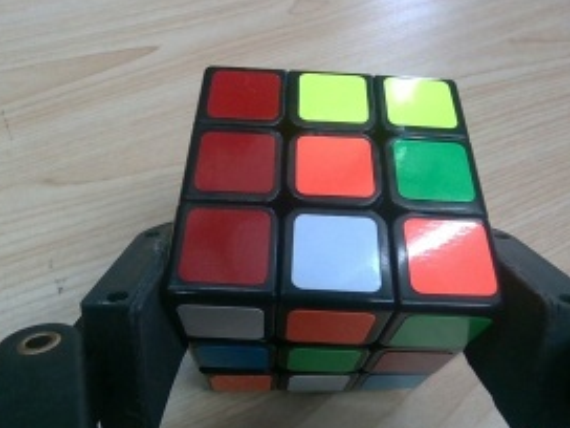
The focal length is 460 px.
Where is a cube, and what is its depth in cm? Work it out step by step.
Pixel: (332, 290)
Edge pixels: (174, 229), (489, 229)
Size in pixels = 489 - 174 = 315 px
Physical size ≈ 5.3 cm
Distance = focal length · physical size / size in pixels = 460 · 5.3 / 315 = 7.7 cm
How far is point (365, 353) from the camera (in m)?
0.086
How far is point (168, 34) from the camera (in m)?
0.192
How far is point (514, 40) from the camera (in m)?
0.210
